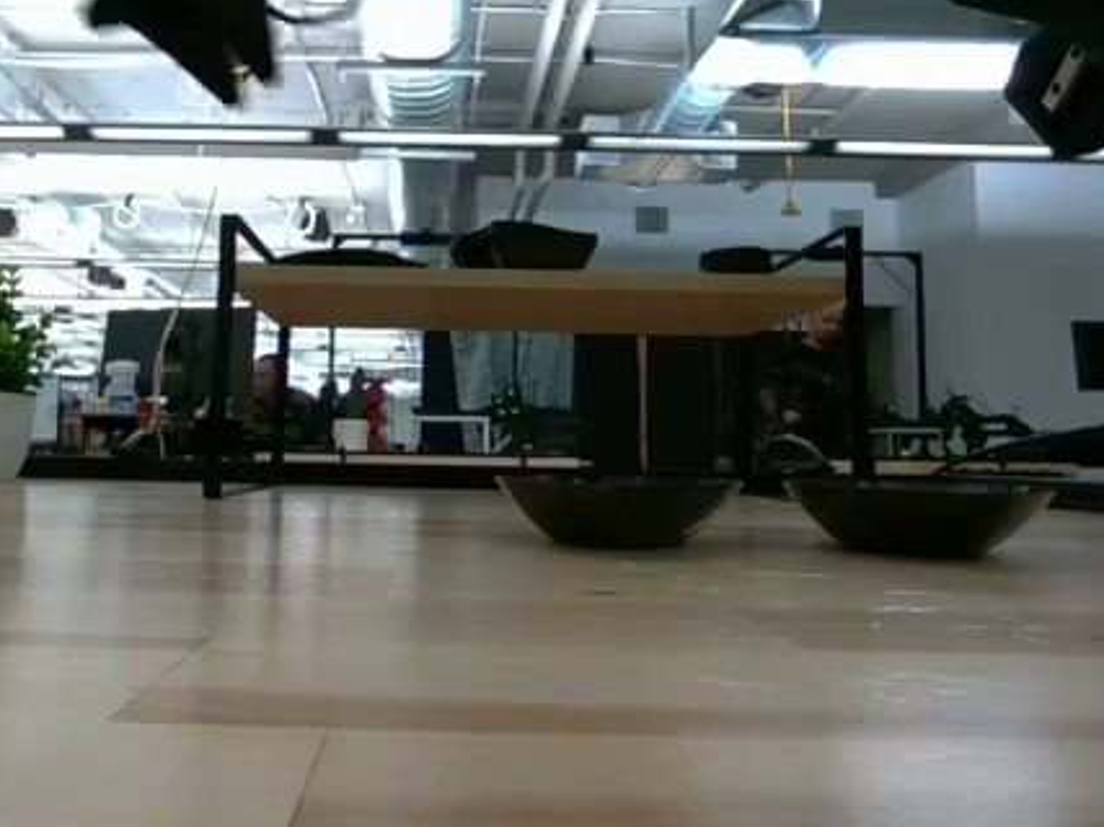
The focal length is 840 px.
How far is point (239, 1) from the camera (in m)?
0.422
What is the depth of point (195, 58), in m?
0.461
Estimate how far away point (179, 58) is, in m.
0.459
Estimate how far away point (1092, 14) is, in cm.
35.3
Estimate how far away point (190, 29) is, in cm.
46.3
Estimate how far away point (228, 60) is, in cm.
47.2
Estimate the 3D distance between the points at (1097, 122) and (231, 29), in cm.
41.6
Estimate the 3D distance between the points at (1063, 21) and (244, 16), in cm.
36.9
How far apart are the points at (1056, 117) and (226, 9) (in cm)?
41.7
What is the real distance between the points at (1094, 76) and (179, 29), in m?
0.461
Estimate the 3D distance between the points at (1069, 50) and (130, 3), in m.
0.487
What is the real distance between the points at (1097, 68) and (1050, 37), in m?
0.030
